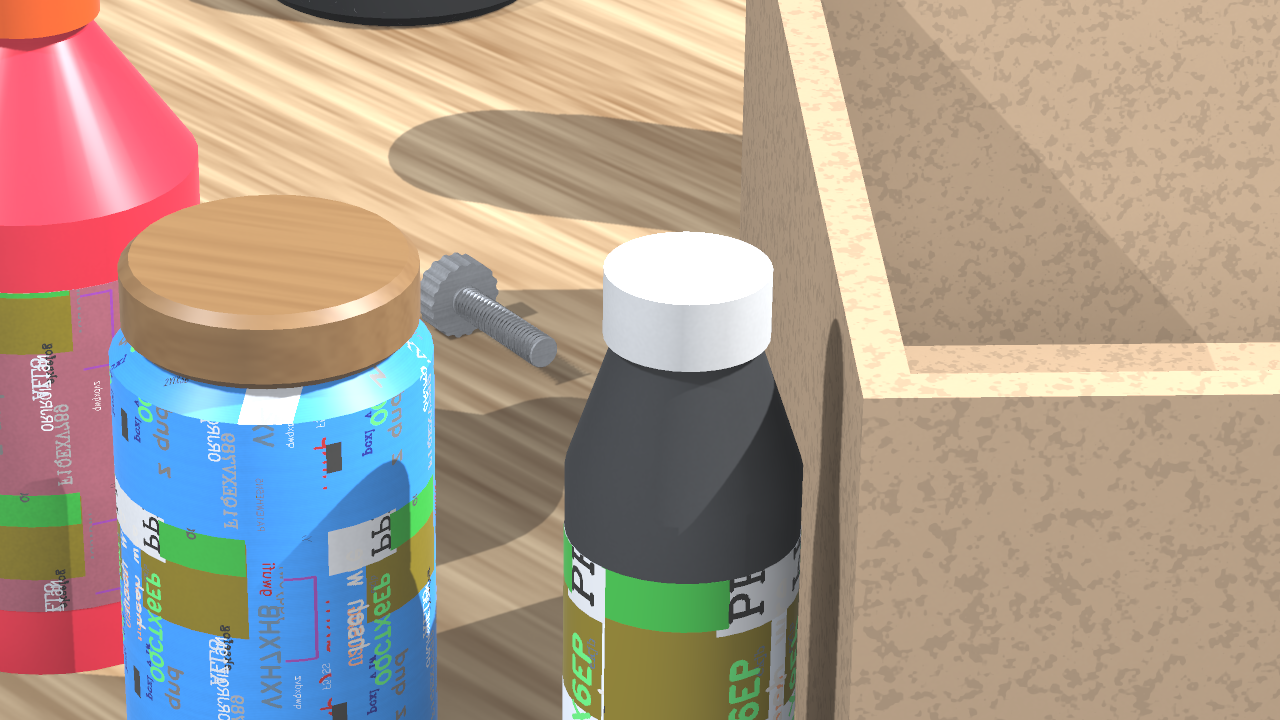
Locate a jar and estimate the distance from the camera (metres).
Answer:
[275,466], 0.737 metres

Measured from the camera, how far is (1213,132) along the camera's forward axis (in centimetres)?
94.6

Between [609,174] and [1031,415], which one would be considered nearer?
[1031,415]

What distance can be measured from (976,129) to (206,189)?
0.218 m

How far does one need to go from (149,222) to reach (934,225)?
22.6 cm

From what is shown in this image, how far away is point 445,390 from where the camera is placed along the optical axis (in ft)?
3.116

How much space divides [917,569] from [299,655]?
12.5cm

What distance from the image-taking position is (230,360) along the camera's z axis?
731 mm

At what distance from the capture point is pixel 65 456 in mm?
812

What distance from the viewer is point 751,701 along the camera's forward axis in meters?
0.735

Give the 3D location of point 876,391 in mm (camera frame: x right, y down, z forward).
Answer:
(40, 5, 691)

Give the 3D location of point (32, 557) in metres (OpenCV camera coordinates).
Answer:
(-0.123, 0.040, 0.821)

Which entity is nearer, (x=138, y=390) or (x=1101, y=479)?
(x=1101, y=479)

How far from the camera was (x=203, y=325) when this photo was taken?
729 millimetres

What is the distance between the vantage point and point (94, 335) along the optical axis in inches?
31.59

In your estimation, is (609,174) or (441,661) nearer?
(441,661)

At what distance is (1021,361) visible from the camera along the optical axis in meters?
0.961
